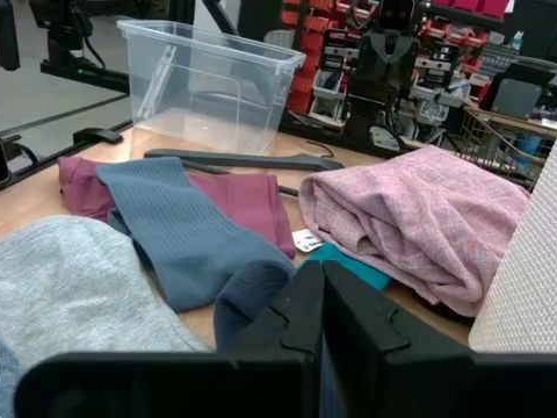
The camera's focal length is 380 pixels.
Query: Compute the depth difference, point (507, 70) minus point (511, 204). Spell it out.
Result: one thousand six hundred ninety-eight millimetres
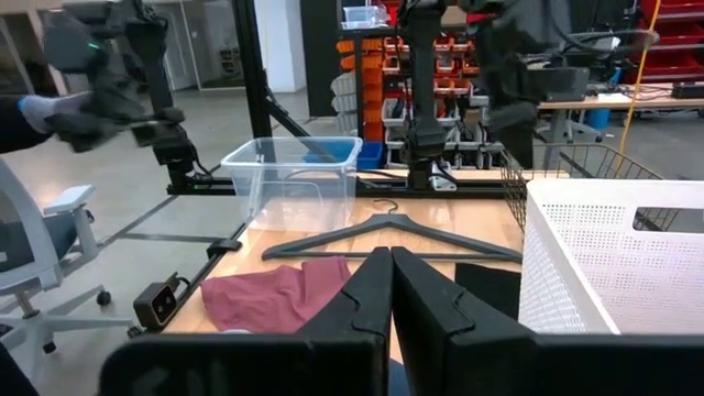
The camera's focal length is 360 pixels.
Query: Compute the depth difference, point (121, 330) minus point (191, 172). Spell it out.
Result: seven hundred sixty-six millimetres
